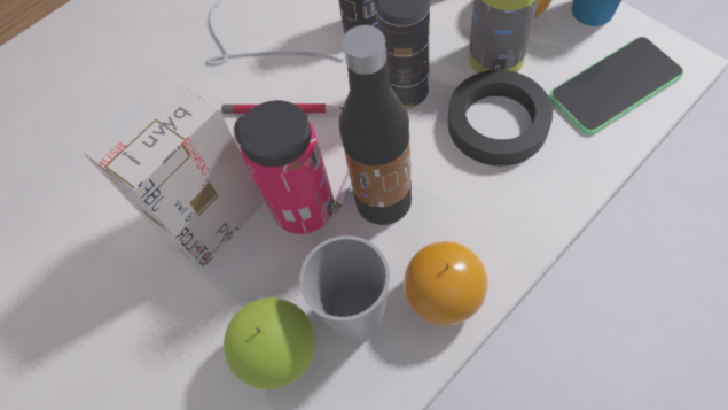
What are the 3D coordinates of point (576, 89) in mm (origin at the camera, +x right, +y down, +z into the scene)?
(241, -131, 656)

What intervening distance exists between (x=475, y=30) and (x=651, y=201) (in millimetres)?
1077

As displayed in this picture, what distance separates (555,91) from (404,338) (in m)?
0.33

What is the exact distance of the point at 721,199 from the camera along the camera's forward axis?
1481mm

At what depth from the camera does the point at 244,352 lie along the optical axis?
0.48 meters

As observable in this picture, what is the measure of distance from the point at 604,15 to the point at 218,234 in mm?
511

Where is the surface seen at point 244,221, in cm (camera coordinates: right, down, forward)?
(-12.4, 1.7, 61.8)

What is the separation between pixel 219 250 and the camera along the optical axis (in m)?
0.61

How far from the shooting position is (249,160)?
505mm

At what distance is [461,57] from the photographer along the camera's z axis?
70.2 cm

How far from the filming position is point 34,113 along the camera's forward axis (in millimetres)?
718

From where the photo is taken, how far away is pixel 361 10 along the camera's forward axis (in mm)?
682

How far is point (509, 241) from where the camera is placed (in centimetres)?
58.4

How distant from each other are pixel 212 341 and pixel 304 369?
4.35 inches

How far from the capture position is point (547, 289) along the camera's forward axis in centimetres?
140.9

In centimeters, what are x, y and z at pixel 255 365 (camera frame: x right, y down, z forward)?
(-9.0, 13.3, 48.2)

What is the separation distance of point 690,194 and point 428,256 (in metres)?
1.27
